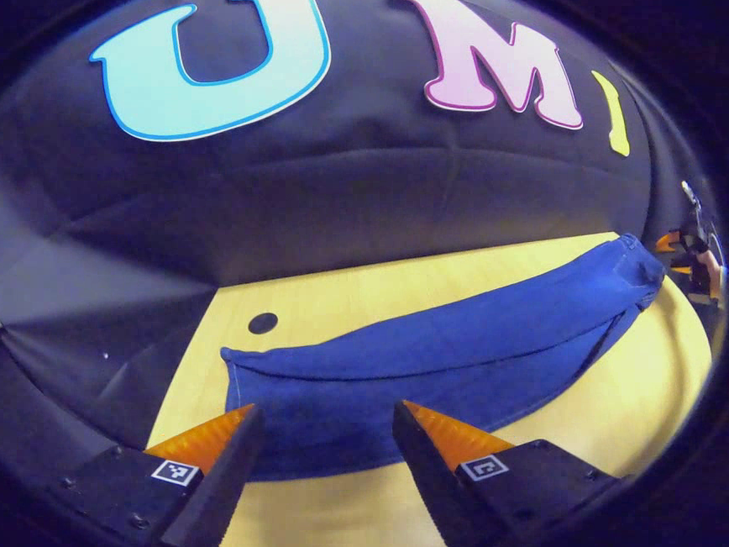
- distance from camera to pixel <354, 234>?
- roughly 44.8 cm
- Between pixel <354, 234> and pixel <226, 224>, how far is it?
- roughly 21.1 cm
- Which one is more distant from the lens: pixel <145, 171> or pixel <197, 288>?
- pixel <197, 288>
- From where this photo was taken, how far away is pixel <401, 321>?
- roughly 37.5 cm
